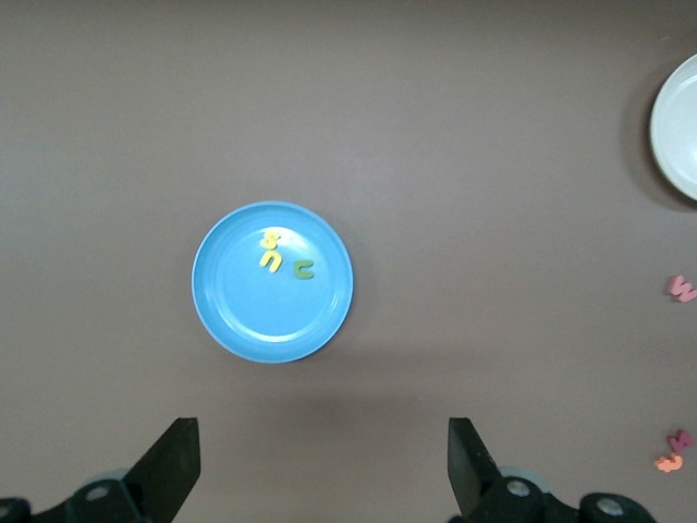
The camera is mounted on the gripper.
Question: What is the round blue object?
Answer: It is a plate.

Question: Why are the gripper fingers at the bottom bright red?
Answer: They aren't red; they're black.

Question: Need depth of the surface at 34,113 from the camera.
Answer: Approximately 0.536 m.

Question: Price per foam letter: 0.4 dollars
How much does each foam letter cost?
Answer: Each foam letter costs 0.4 dollars.

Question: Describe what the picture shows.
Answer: A robot gripper's two black fingers point at a plain grey-brown surface with a blue plate holding small colourful pieces, a partly visible white dish, and a few more pieces at the right.

